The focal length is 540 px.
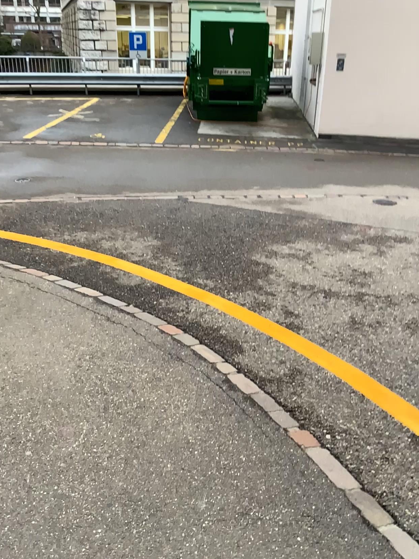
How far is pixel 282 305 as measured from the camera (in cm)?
389

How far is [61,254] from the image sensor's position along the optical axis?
183 inches

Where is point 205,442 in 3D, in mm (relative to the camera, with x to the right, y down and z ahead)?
(-16, 739, 2445)

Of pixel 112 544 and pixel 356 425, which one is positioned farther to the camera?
pixel 356 425

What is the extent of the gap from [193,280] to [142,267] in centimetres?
48

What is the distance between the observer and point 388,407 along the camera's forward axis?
2.75 m

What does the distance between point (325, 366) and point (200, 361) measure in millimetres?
722

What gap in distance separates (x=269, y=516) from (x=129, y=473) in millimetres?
604

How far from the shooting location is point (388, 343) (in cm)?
338

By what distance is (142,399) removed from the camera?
2.75 meters

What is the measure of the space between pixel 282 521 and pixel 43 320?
211cm

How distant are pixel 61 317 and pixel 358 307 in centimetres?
207

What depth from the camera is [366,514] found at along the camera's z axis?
2074mm

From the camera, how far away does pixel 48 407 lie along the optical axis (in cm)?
267

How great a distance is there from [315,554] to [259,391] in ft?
3.38

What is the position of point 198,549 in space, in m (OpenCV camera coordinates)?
(-0.04, 0.95, 1.91)

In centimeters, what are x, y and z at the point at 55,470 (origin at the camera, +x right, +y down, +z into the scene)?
(-64, 80, 226)

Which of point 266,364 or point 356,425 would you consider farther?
point 266,364

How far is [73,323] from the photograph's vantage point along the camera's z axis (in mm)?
3491

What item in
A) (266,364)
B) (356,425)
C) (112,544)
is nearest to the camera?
(112,544)

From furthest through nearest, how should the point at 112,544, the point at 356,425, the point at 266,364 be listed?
the point at 266,364 → the point at 356,425 → the point at 112,544

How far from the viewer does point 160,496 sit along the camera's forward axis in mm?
2142
